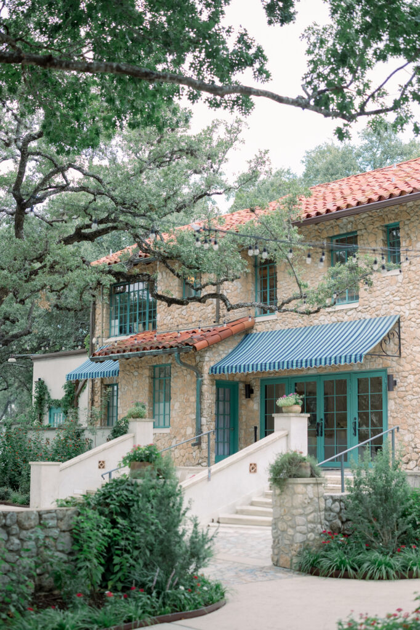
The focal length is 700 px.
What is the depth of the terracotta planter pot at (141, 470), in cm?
928.1
